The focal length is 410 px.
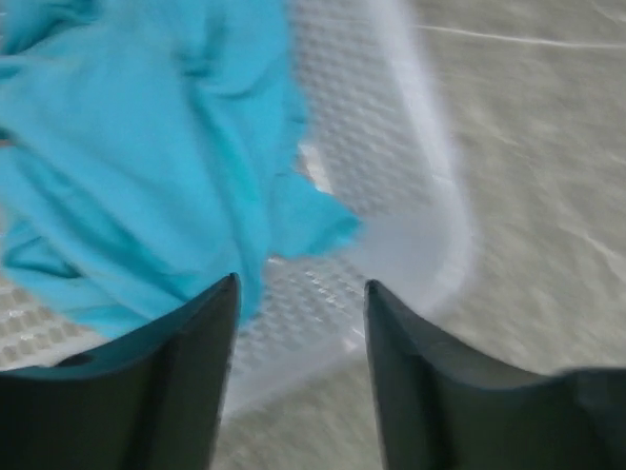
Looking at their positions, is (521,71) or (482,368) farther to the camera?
(521,71)

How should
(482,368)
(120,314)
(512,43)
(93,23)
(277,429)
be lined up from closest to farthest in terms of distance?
1. (482,368)
2. (93,23)
3. (120,314)
4. (277,429)
5. (512,43)

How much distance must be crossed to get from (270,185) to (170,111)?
0.263 feet

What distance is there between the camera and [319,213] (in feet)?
0.926

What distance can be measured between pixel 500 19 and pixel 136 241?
31.7 centimetres

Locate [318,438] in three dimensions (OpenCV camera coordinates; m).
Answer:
(0.004, 0.150, 0.300)

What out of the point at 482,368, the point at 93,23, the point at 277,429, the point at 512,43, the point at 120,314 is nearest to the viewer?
the point at 482,368

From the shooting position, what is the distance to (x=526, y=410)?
45 millimetres

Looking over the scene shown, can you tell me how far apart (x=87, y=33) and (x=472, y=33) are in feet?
0.888

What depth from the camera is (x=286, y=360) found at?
0.640ft

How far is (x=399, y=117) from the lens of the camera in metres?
0.205

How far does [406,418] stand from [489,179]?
10.66 inches

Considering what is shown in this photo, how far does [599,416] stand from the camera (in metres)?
0.035

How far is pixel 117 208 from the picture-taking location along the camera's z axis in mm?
204

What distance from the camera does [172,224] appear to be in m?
0.216

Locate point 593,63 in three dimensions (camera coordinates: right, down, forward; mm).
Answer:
(235, -143, 340)

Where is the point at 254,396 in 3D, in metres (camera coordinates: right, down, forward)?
(-0.026, 0.073, 0.184)

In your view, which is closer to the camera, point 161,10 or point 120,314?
point 161,10

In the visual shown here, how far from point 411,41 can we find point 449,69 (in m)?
0.138

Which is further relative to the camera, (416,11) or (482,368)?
(416,11)

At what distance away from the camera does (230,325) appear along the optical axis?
0.501 feet

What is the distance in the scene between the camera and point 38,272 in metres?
0.218

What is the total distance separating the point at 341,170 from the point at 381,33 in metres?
0.094
